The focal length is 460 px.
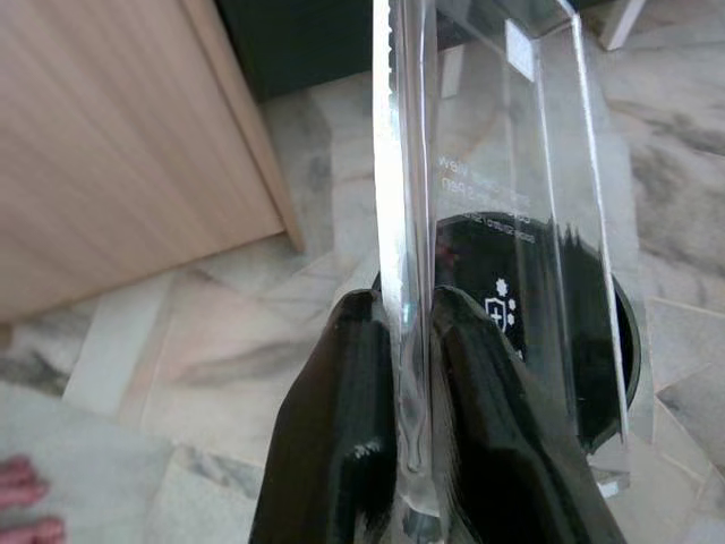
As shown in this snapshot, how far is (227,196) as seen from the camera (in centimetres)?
61.7

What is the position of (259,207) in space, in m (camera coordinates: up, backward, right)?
(0.090, -0.669, -0.154)

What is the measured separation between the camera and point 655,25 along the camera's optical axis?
3.215ft

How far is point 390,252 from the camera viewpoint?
0.300ft

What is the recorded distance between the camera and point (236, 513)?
2.185 ft

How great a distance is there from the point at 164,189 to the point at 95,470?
1.510 ft

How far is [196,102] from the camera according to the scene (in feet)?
1.552

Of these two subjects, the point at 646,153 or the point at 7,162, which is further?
the point at 646,153

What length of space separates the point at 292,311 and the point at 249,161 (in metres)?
0.302

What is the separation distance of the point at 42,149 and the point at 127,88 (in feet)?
0.382

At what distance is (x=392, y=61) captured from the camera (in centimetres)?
10.1

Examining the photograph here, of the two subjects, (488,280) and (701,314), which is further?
(701,314)

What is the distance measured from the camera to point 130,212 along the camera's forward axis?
585mm

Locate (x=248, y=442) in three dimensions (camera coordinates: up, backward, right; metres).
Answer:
(-0.266, -0.705, -0.180)

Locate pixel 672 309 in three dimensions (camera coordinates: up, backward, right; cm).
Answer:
(-6.6, -75.3, 50.4)

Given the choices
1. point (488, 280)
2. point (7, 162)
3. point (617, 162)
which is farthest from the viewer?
point (617, 162)

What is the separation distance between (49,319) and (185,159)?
1.641ft

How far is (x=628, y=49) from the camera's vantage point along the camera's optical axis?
3.153 ft

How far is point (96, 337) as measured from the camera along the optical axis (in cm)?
79.4

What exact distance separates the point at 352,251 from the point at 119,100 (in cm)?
45.5

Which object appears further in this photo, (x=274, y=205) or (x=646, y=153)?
(x=646, y=153)

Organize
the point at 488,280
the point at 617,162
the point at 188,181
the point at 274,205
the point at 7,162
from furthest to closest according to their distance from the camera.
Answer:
the point at 617,162 → the point at 274,205 → the point at 188,181 → the point at 7,162 → the point at 488,280

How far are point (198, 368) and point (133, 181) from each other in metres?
0.346
